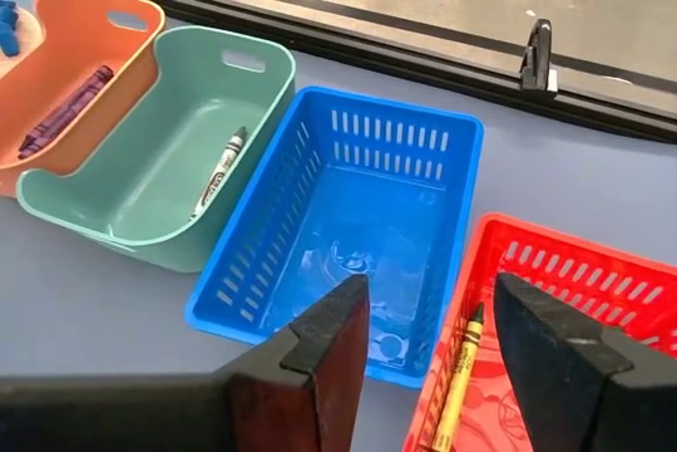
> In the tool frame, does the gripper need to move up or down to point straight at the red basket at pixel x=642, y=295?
Move the gripper down.
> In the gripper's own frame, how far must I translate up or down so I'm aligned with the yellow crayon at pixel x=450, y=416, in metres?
Go 0.101 metres down.
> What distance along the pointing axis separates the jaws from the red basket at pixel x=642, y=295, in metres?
0.081 metres ahead.
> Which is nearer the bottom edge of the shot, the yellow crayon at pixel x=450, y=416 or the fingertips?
The yellow crayon at pixel x=450, y=416 is nearer the bottom of the shot than the fingertips.
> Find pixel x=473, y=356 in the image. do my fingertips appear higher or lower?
In the image, the fingertips appear higher than pixel x=473, y=356.
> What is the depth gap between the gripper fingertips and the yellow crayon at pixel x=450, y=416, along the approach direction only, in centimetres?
The yellow crayon at pixel x=450, y=416: 5.7 centimetres.
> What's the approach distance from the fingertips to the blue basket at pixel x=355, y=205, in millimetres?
160 millimetres from the fingertips.
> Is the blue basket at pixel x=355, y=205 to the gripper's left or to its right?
The answer is left.
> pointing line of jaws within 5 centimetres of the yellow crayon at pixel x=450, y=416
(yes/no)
No
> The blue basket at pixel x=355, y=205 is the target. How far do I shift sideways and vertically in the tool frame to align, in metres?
Shift 0.039 metres left and 0.027 metres down.
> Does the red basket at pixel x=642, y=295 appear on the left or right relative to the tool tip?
I'm going with right.
